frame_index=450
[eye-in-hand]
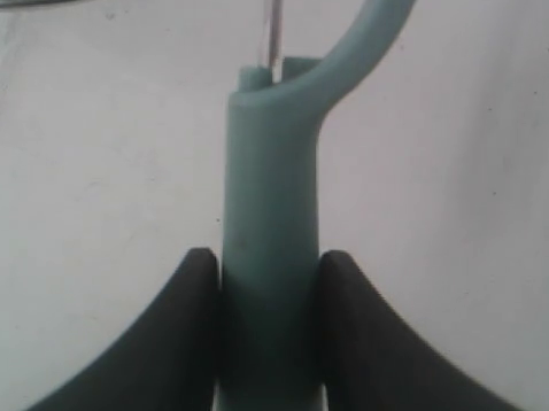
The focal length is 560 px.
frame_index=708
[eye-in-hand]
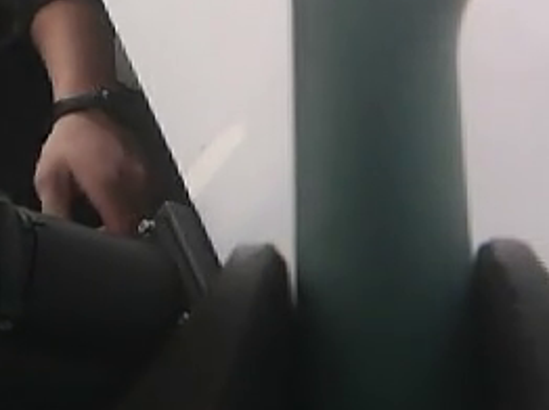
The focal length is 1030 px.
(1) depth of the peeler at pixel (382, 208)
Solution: 10.2 centimeters
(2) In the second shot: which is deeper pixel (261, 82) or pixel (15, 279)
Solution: Pixel (261, 82)
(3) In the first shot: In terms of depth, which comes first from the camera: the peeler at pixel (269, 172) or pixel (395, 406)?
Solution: Pixel (395, 406)
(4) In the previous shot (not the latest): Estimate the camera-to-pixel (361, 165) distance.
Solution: 23.9 centimeters
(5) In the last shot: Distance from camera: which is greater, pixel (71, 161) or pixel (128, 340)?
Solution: Pixel (71, 161)
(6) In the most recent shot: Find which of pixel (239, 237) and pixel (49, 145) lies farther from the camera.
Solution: Pixel (49, 145)
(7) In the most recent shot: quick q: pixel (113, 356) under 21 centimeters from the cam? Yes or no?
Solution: No
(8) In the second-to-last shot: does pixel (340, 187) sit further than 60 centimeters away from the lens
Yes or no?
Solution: No
